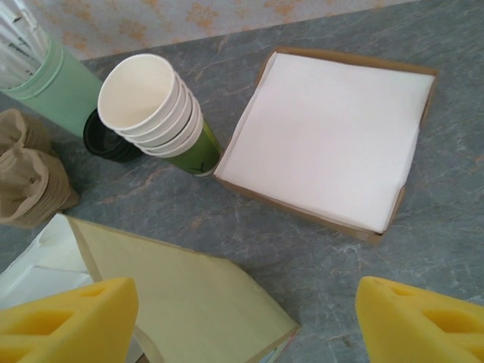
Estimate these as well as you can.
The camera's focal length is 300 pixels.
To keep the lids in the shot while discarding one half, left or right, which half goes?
right
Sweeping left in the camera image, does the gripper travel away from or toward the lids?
toward
